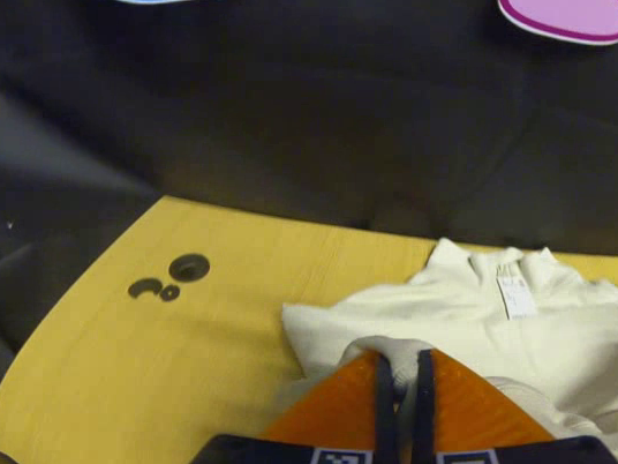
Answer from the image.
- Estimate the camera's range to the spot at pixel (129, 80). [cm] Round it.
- about 36 centimeters
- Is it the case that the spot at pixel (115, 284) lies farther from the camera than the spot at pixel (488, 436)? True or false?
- true
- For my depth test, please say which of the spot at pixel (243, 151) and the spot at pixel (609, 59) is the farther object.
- the spot at pixel (243, 151)
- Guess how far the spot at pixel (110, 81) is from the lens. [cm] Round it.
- about 37 centimeters
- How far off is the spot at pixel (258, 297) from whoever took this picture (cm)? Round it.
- about 42 centimeters
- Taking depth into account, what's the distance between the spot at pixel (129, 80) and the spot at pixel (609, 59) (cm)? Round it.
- about 49 centimeters
